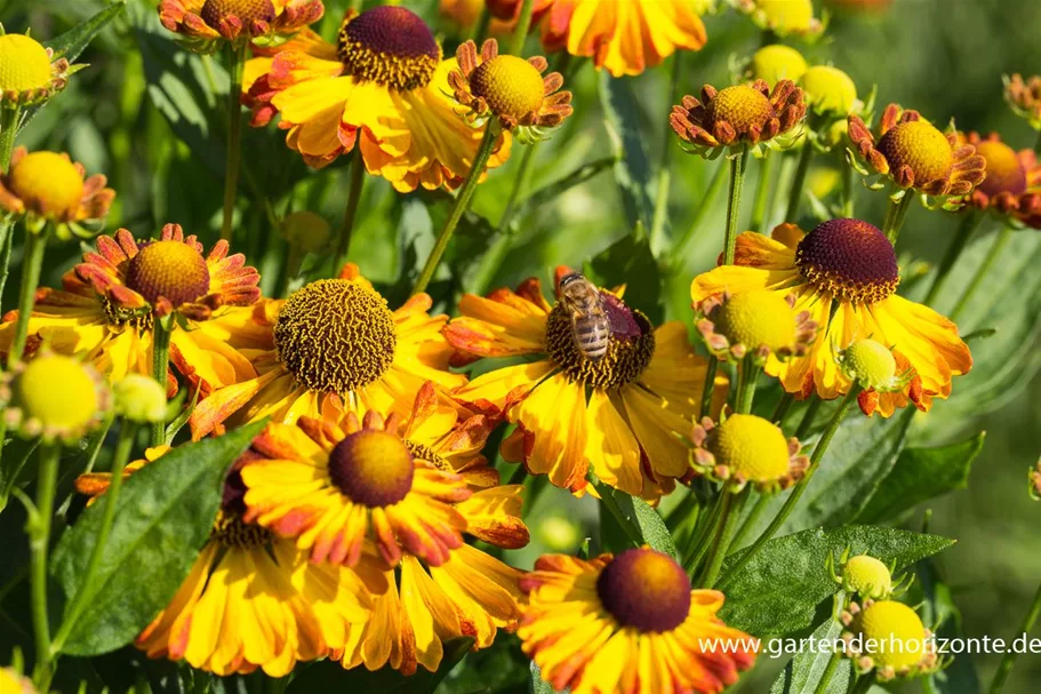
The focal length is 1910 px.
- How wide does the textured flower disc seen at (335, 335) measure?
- 1.9 cm, roughly.
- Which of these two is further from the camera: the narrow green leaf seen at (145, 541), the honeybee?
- The honeybee, by depth.
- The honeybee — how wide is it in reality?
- It measures about 0.6 cm.
